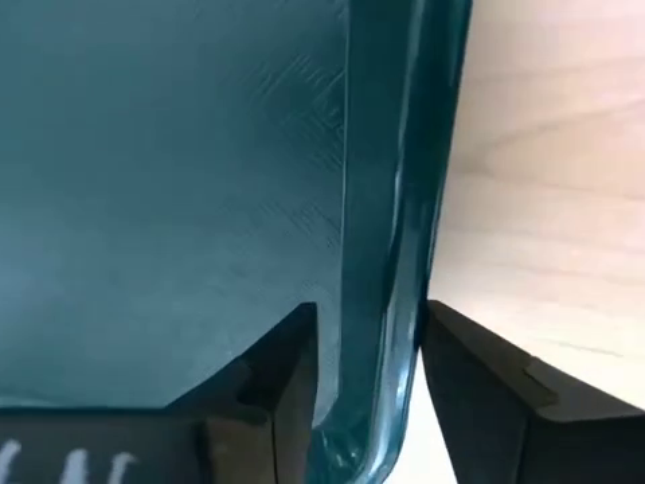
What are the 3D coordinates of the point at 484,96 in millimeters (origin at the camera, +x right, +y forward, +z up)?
(32, 85, 29)

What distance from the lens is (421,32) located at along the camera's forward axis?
85 millimetres

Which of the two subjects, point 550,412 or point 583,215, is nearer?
point 550,412

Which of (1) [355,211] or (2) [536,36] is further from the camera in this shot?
(1) [355,211]

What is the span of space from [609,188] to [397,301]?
54mm

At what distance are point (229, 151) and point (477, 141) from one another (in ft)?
0.195

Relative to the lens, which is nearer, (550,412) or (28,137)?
(550,412)

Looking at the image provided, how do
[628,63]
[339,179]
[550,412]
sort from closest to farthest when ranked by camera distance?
1. [550,412]
2. [628,63]
3. [339,179]

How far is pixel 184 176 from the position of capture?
115 mm

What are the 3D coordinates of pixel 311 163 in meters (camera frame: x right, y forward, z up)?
(-0.003, 0.107, 0.019)

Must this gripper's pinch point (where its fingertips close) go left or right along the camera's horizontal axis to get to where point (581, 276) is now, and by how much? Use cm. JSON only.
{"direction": "right", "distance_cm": 4.9}

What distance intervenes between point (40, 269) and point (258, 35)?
0.107 m

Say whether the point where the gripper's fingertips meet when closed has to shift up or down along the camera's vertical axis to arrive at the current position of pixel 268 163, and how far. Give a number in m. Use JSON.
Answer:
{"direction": "up", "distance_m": 0.039}

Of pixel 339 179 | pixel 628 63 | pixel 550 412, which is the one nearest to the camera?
pixel 550 412

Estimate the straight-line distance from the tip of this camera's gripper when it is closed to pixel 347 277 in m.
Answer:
0.013

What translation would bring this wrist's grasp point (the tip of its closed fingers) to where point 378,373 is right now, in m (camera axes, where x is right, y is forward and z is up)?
(0.006, 0.018, -0.020)

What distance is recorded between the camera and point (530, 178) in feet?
0.295

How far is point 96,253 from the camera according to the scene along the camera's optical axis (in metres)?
0.134

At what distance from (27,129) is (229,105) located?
0.059 meters

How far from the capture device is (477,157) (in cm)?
9.2

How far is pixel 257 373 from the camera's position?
0.220ft

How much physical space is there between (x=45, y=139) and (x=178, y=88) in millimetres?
44

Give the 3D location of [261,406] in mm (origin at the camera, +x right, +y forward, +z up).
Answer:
(-8, 57, -22)

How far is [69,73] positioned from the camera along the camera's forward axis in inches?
4.20

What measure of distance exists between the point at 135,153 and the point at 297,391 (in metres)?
0.078

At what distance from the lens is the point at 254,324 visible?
135mm

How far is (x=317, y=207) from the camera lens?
0.111 metres
